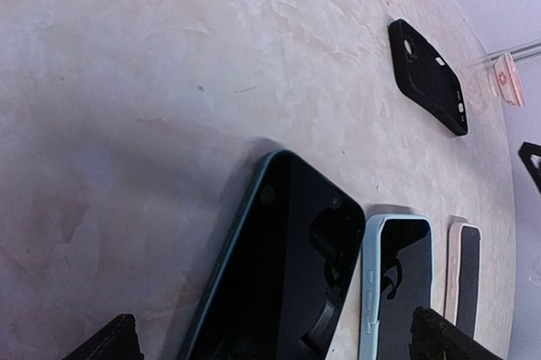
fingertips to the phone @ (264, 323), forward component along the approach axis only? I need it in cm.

2.2 cm.

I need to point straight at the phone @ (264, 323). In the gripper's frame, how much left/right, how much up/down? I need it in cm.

0.4 cm to the left / 2.3 cm down.

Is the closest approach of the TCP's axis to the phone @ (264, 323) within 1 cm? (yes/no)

No.

